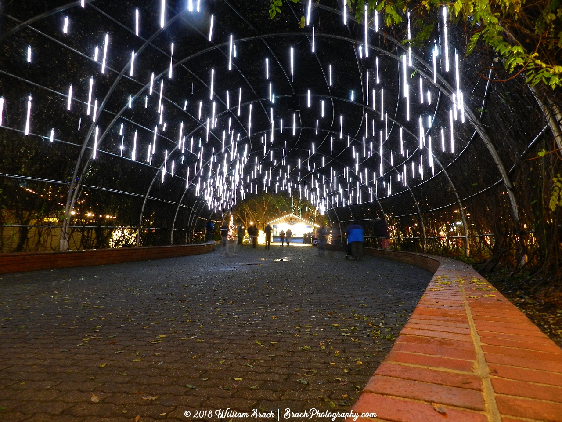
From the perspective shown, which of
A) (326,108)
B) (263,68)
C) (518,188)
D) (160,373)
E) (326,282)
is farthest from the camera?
(326,108)

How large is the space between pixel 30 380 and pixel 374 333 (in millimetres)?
3350

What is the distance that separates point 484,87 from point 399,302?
16.5 feet

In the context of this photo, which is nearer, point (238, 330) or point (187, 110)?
point (238, 330)

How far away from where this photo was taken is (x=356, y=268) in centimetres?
1244

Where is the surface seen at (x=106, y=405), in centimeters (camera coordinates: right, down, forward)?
(-115, 128, 221)

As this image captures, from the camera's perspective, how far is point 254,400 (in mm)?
2318

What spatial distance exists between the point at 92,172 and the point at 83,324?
9.10 meters

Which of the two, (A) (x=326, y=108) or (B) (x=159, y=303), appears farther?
(A) (x=326, y=108)

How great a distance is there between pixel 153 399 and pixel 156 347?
3.92 feet

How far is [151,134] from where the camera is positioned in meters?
13.8

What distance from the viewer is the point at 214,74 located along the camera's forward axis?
13344 millimetres

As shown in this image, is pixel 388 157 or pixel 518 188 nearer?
pixel 518 188

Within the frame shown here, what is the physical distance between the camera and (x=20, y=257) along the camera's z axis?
9.27 m

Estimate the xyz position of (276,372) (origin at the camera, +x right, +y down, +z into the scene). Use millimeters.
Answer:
(-39, 1353, 2816)

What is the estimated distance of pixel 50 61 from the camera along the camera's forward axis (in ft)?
29.8

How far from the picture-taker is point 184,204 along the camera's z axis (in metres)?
19.6

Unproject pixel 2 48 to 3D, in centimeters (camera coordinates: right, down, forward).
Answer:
(-660, -386, 799)

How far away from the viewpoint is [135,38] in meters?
10.1

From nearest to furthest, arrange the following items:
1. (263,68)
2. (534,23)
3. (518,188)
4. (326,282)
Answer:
1. (534,23)
2. (518,188)
3. (326,282)
4. (263,68)

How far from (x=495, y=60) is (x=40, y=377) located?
310 inches

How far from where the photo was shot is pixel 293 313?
5.05 meters

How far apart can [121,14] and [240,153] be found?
567 inches
